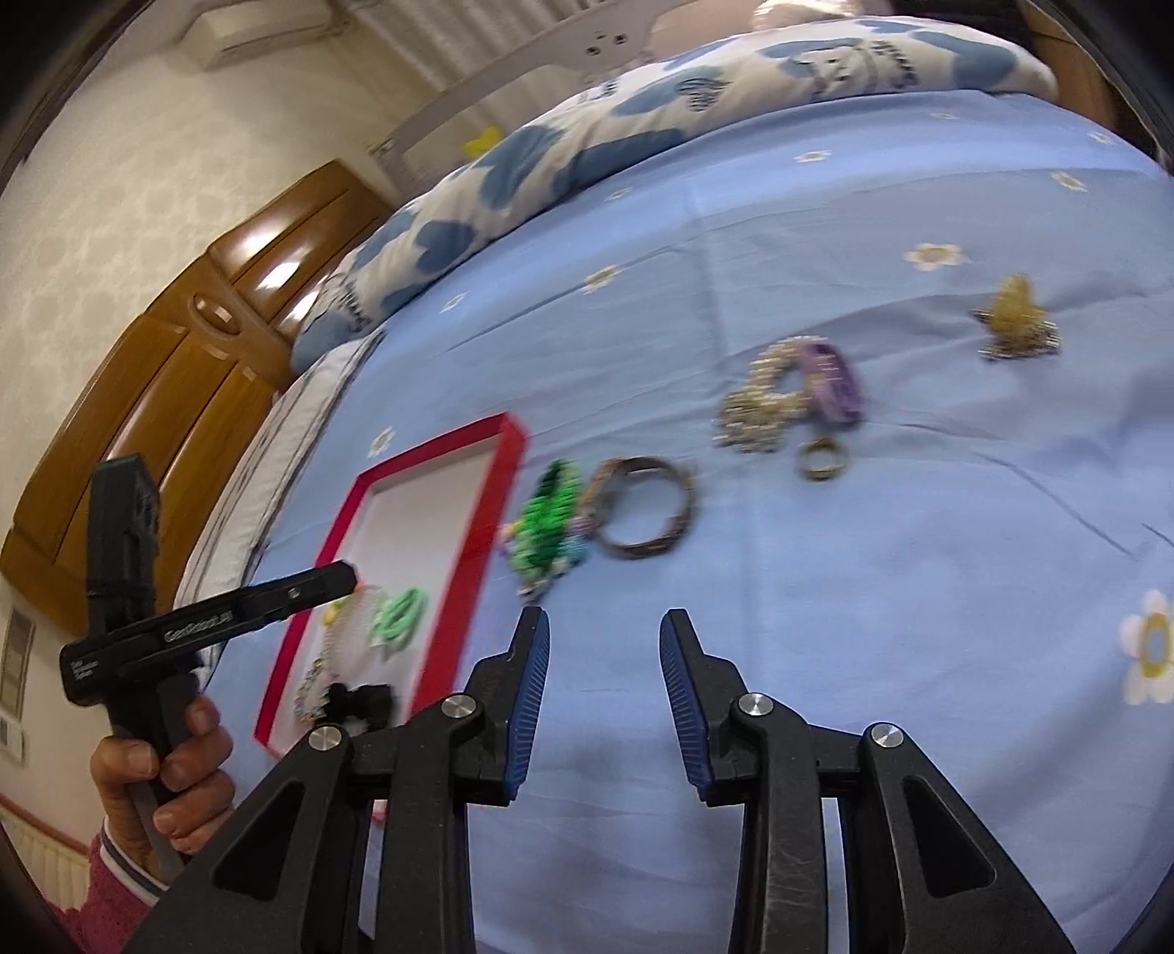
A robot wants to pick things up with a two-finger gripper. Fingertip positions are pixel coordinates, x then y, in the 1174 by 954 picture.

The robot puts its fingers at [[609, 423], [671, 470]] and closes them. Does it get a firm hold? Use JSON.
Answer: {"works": false, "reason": "slips"}

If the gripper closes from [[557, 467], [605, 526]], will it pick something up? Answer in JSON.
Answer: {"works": true}

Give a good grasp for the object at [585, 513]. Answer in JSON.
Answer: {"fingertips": [[508, 530], [630, 514]]}

